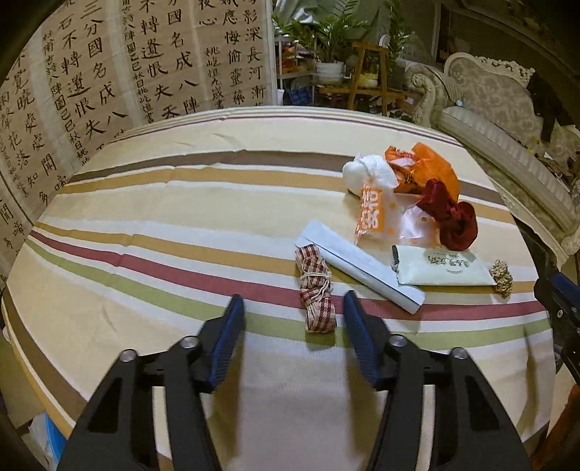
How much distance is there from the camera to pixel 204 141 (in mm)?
268

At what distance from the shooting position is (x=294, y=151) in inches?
9.29

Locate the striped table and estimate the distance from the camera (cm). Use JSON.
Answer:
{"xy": [181, 225], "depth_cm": 17.2}

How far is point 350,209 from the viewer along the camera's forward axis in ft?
0.58

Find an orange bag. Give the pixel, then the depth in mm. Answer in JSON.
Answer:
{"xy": [427, 170], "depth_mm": 154}

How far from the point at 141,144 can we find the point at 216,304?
357 mm

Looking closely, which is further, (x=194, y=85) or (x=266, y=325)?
(x=194, y=85)

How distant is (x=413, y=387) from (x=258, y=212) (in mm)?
159

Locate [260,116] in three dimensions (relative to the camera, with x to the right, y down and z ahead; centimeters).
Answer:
(-5.2, -20.9, 31.9)

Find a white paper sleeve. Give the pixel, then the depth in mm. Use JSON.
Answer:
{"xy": [359, 266], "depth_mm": 133}

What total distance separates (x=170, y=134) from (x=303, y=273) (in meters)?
0.35

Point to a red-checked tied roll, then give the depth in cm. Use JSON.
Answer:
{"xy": [315, 288], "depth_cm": 12.4}

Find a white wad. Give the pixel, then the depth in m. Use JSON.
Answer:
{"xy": [368, 172], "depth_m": 0.158}

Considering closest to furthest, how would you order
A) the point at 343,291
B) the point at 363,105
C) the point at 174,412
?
1. the point at 174,412
2. the point at 343,291
3. the point at 363,105

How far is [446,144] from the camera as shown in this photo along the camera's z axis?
0.901ft

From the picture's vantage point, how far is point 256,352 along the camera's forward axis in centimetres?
11.2

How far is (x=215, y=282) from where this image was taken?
13.9 cm

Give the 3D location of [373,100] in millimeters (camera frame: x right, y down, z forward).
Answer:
(485, -865, 1071)

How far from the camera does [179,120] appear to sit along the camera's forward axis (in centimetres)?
35.6

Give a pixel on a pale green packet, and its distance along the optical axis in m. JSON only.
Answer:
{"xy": [440, 270], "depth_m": 0.123}

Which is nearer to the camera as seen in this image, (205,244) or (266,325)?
(266,325)

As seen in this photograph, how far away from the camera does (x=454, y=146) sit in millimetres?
273

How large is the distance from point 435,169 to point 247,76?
957mm
